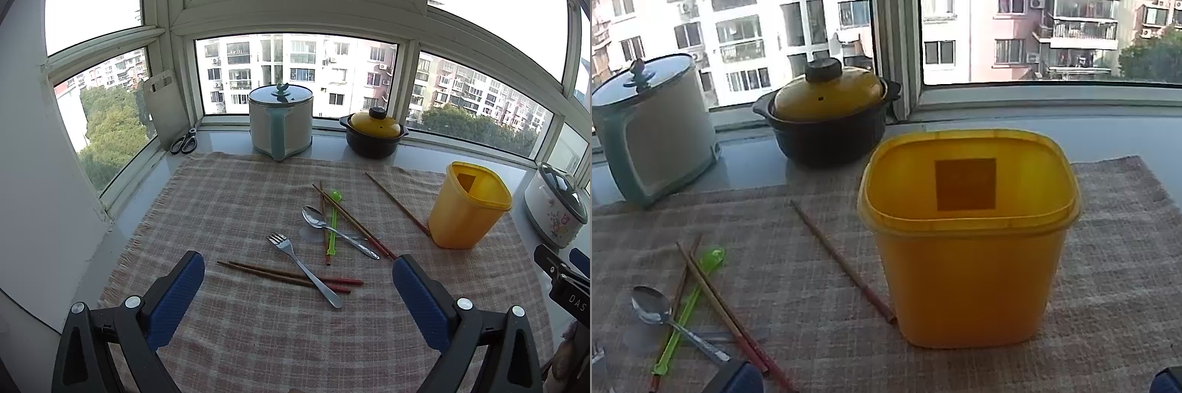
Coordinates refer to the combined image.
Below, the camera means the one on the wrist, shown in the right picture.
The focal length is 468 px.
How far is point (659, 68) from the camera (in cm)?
52.7
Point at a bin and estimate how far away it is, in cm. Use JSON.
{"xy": [968, 231], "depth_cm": 27.2}
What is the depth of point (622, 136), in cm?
44.4
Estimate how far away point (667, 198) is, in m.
0.54
